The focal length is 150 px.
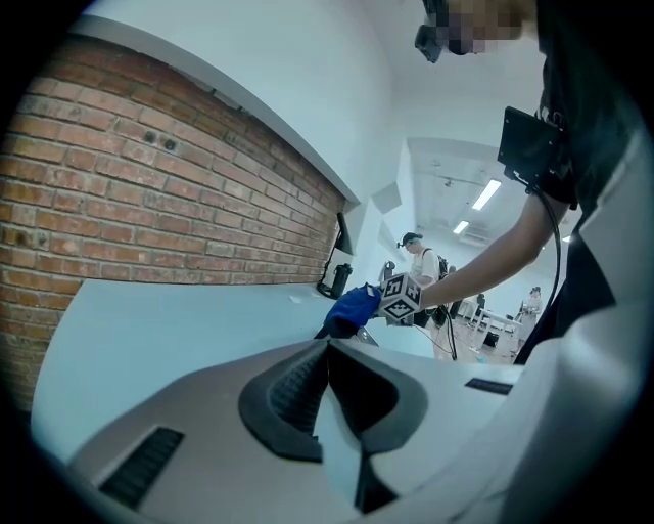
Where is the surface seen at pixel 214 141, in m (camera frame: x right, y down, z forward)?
(-0.390, -0.411, 0.378)

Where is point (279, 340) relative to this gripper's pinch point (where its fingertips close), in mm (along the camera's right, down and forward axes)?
(-140, 163, 276)

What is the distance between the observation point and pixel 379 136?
1087 mm

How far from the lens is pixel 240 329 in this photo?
0.37 m

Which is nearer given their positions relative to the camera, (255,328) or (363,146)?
(255,328)

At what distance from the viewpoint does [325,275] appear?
1013mm

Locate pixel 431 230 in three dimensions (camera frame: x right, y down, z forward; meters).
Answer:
(4.075, -1.199, 5.325)

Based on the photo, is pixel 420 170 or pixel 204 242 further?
pixel 420 170

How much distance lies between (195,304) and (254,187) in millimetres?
487

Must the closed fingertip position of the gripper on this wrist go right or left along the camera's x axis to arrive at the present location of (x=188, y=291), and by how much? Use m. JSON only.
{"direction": "left", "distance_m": 0.483}

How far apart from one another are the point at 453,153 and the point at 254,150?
63.17 inches

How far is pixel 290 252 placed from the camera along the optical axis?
0.85 metres

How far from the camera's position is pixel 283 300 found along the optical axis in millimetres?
651

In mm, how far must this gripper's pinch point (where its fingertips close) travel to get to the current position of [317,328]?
447

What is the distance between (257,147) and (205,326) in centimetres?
65.8

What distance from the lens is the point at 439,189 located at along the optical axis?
3.18m

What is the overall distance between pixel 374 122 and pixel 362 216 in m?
0.80

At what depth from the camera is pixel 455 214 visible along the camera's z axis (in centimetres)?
397.4

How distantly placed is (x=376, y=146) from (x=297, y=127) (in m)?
0.93

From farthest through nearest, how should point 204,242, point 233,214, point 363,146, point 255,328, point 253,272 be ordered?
1. point 363,146
2. point 253,272
3. point 233,214
4. point 204,242
5. point 255,328

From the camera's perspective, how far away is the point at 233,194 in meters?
0.51

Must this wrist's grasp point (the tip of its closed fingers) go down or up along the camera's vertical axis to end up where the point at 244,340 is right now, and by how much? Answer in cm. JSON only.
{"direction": "down", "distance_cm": 14.4}

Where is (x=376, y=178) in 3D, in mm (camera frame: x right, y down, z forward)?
(377, -639, 1078)

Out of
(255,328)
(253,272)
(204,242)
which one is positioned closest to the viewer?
(255,328)

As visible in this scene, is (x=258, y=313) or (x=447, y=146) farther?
(x=447, y=146)

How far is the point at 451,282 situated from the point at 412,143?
4.858ft

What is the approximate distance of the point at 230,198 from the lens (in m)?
0.50
